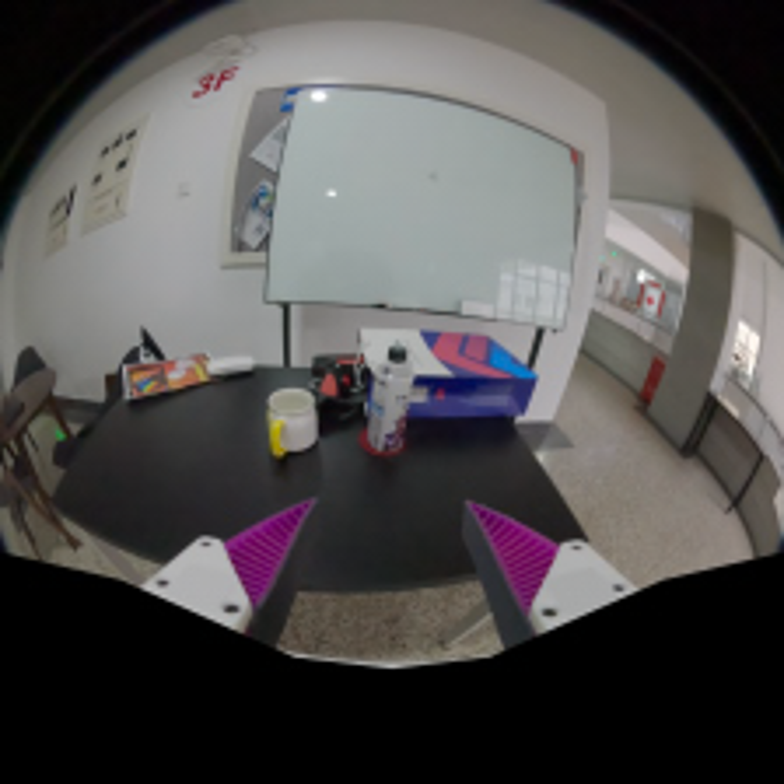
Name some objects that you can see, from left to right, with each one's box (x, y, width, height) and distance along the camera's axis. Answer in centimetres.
1. whiteboard: [266, 88, 315, 241], 90.3 cm
2. white mug: [266, 388, 52, 70], 48.4 cm
3. black red device: [312, 354, 56, 62], 69.1 cm
4. blue cardboard box: [360, 329, 179, 87], 66.5 cm
5. white cylindrical object: [368, 346, 45, 106], 47.8 cm

